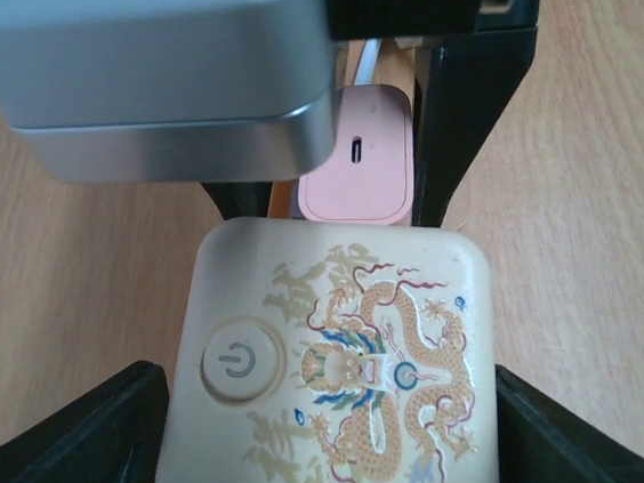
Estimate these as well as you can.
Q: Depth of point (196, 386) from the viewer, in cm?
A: Roughly 7.9 cm.
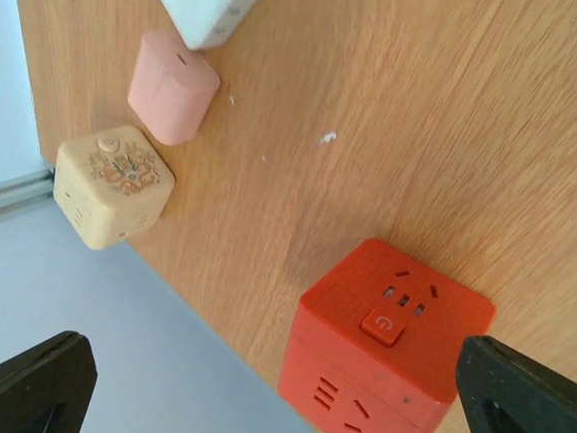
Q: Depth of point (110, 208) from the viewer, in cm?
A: Roughly 22.9 cm.
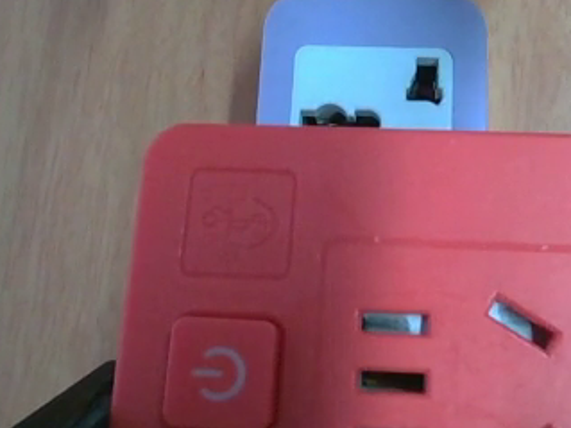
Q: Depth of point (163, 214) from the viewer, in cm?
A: Roughly 8.6 cm.
